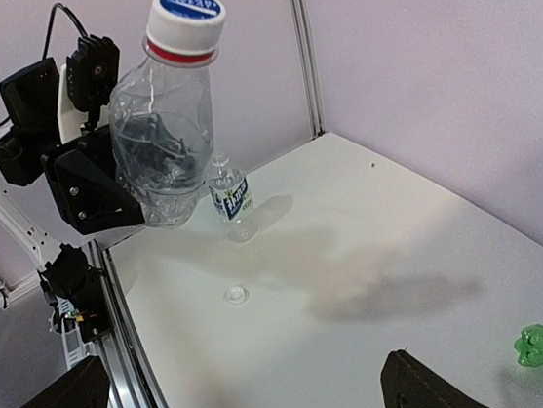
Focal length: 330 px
Input: Could you check whether the gripper is right or left of the bottle at [160, 104] in this image?
Output: Right.
Input: i'm wondering: would 4 in forward take the fingertips past the cap at [186, 18]? Return a boolean.
Output: True
Input: Quick check: is the cap at [186, 18] to the left of the end effector? Return a boolean.
Output: True
Input: Up or down in the image: which way must the bottle at [160, 104] move to reach the cap at [186, 18]?
Output: Up.
Input: Would the gripper's fingertips stop short of the bottle at [160, 104] on a forward move of 2 in? Return a boolean.
Output: True
